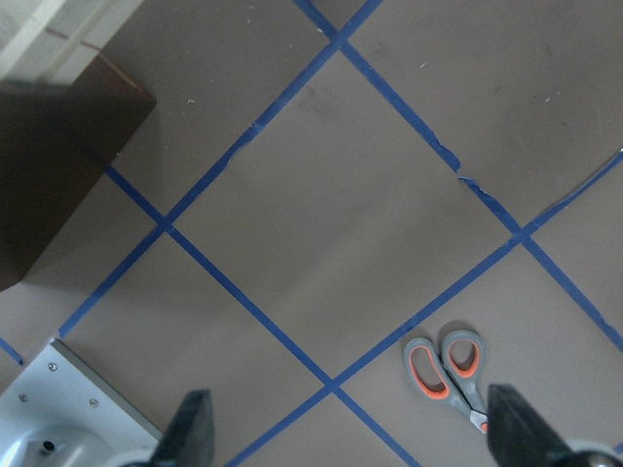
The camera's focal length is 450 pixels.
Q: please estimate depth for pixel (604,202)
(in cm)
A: Depth: 39.4 centimetres.
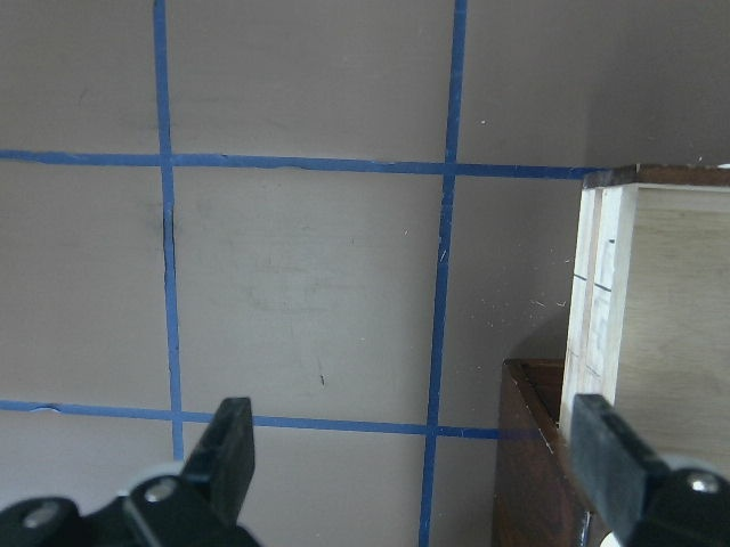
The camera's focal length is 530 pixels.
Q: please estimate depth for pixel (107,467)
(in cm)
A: Depth: 51.5 centimetres.
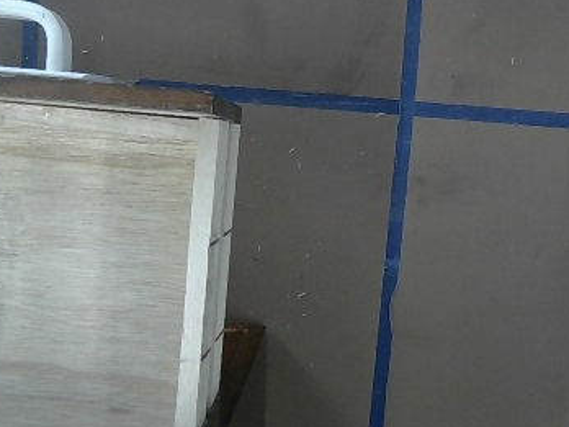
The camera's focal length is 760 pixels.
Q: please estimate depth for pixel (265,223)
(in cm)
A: Depth: 51.0 centimetres.
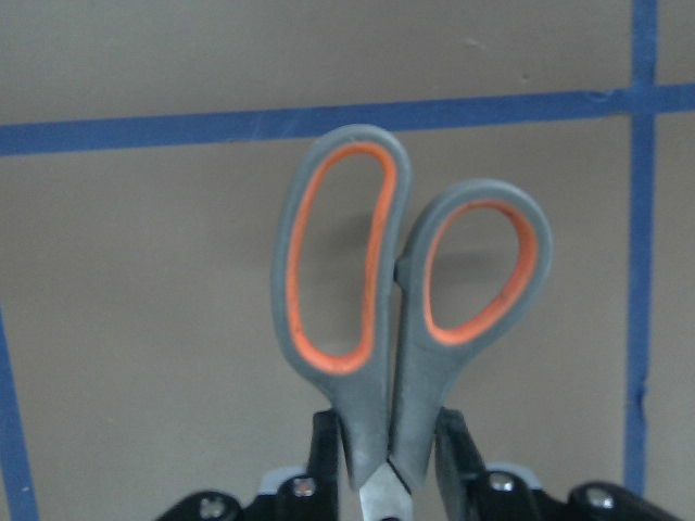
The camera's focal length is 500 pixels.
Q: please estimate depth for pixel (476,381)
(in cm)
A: Depth: 19.2 centimetres.
